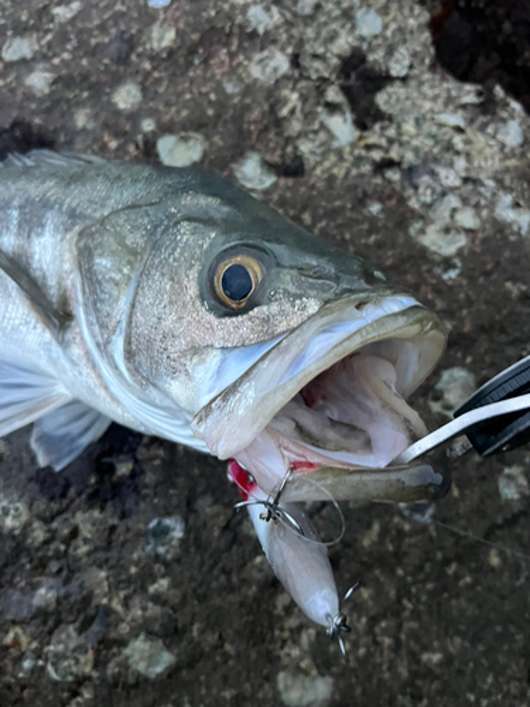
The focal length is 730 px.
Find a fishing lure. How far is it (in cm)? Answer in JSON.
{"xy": [294, 553], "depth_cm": 27.4}
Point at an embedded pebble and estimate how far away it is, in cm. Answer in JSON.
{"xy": [149, 656], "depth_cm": 34.0}
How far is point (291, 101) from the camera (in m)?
0.42
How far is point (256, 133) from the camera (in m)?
0.42
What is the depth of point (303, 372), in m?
0.24
